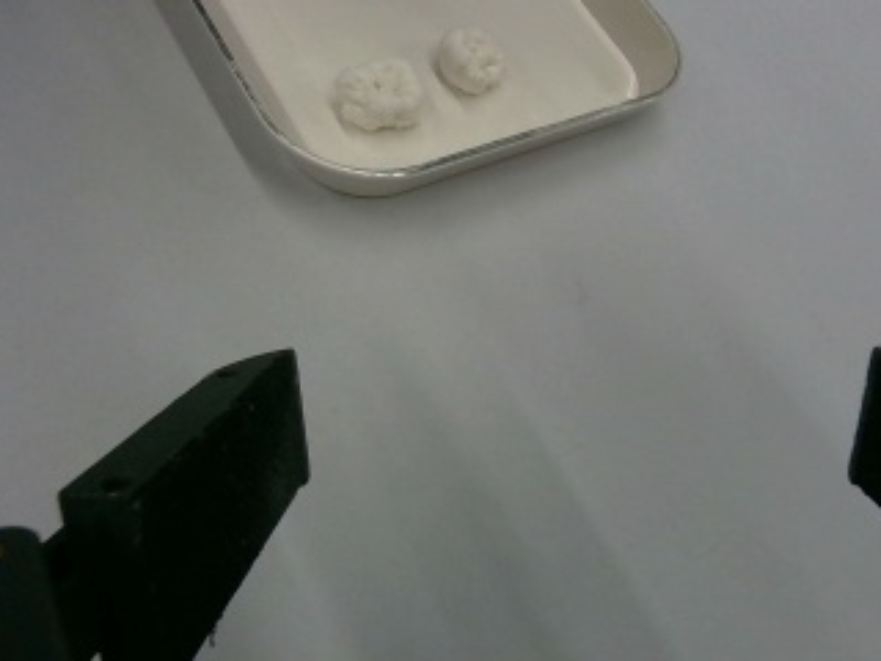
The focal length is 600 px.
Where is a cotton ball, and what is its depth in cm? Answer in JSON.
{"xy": [472, 67], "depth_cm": 18.7}
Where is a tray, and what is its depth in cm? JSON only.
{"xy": [593, 59], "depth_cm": 22.4}
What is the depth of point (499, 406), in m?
0.156
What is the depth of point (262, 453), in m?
0.079
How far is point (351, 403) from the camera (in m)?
0.145
